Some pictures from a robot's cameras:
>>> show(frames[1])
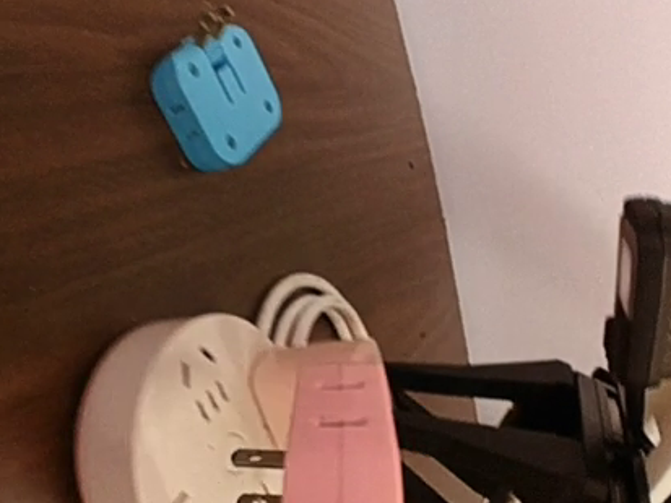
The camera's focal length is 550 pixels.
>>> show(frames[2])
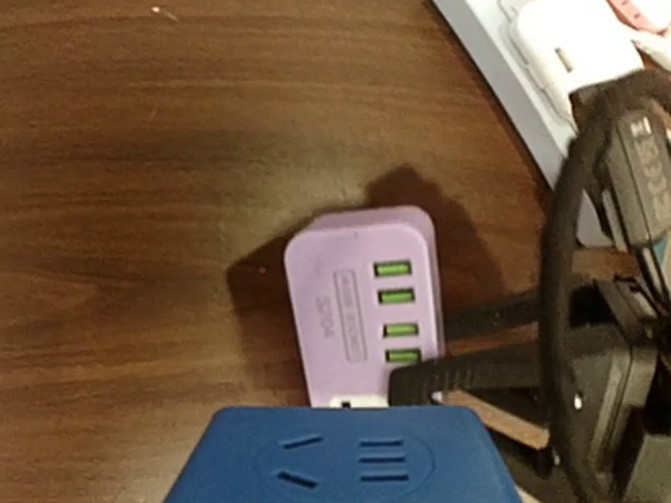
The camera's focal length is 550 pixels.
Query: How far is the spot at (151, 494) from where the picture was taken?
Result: About 9in.
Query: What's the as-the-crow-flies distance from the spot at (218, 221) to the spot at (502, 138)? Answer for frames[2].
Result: ~6in
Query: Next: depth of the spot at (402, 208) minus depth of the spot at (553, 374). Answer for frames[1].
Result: 10in farther.
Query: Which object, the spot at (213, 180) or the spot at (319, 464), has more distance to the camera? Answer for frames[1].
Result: The more distant is the spot at (213, 180).
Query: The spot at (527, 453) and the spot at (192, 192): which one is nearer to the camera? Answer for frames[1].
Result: The spot at (527, 453) is the nearer one.
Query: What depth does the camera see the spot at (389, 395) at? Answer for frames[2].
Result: I'd say 7in.
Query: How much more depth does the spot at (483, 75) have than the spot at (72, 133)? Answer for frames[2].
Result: Approximately 2in.
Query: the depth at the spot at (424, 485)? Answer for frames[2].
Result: 3in from the camera.
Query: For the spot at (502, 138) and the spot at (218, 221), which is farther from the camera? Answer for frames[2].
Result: I think the spot at (502, 138).
